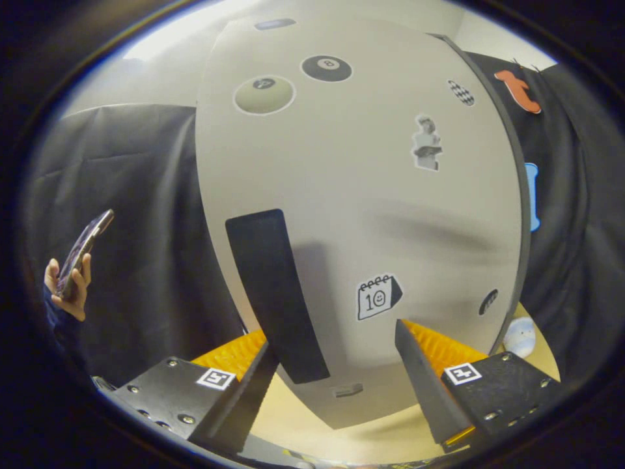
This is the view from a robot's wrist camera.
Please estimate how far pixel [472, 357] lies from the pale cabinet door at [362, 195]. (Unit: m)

0.120 metres.

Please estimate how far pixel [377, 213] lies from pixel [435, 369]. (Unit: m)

0.103 metres.

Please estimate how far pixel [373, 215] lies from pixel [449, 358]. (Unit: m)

0.102 metres.

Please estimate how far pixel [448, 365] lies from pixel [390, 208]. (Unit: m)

0.107 metres.

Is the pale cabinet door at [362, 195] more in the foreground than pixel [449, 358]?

No.

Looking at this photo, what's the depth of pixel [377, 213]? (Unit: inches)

4.8 inches.

